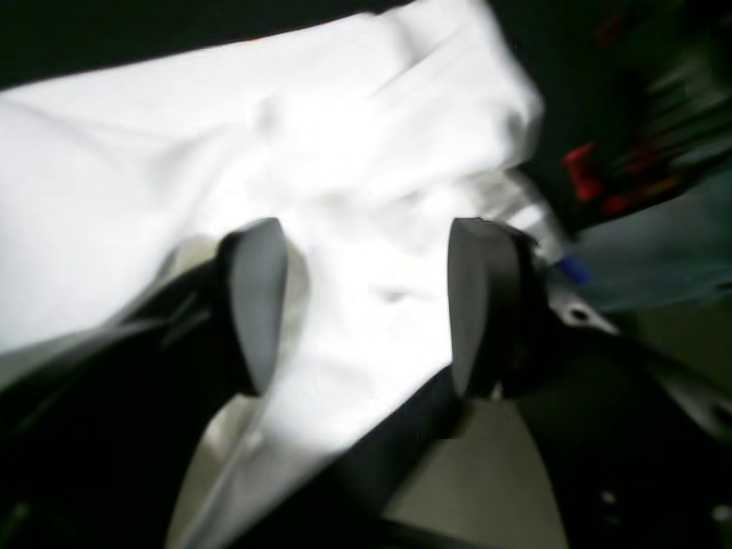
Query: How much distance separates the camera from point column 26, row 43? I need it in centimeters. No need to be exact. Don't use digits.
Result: sixteen centimetres
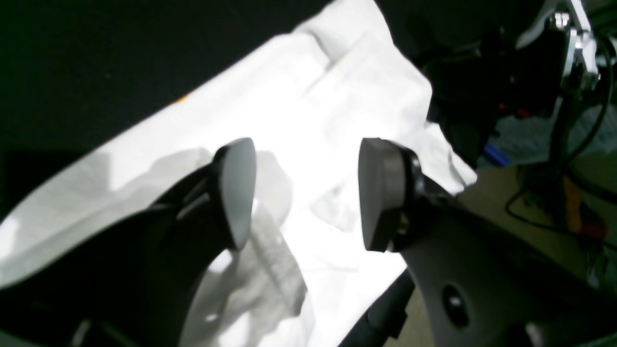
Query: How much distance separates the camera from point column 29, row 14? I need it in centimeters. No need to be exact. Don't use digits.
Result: fourteen centimetres
